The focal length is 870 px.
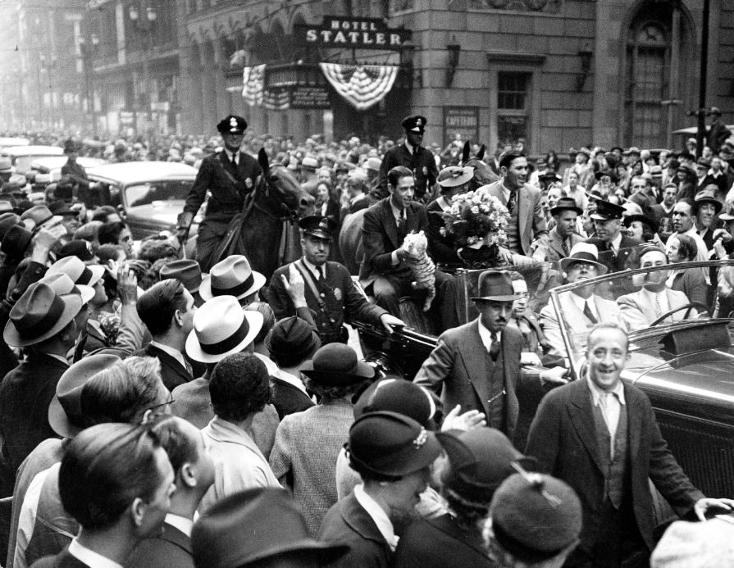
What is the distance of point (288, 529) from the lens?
93.7 inches

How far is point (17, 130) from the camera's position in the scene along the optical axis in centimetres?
7138

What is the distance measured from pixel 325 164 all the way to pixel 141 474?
15290 mm

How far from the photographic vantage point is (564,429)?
4129mm

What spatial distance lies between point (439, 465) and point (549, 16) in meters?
24.5

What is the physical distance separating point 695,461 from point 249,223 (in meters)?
5.63

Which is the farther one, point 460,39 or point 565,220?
point 460,39

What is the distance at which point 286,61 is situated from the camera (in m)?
26.8

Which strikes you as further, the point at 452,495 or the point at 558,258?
the point at 558,258

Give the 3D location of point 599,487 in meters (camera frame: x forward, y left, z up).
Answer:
(4.13, -1.10, -0.96)

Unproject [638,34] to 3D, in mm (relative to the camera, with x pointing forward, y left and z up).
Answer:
(26609, -8299, 7622)

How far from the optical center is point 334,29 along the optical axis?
22.1 metres

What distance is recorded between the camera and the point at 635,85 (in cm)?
2697

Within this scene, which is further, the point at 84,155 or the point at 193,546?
the point at 84,155

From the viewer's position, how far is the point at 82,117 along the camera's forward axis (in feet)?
224

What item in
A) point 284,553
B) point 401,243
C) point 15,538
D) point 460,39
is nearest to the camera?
point 284,553

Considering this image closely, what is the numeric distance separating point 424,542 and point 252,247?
6.67m

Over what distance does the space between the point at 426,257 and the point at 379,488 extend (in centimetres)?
472

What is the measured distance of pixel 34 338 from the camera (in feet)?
14.5

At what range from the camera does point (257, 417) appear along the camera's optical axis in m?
4.16

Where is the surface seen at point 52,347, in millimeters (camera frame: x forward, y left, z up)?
(4449, 1606, -327)

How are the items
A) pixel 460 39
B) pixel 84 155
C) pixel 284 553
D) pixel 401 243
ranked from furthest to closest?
pixel 84 155, pixel 460 39, pixel 401 243, pixel 284 553

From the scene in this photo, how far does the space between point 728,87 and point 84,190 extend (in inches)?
798
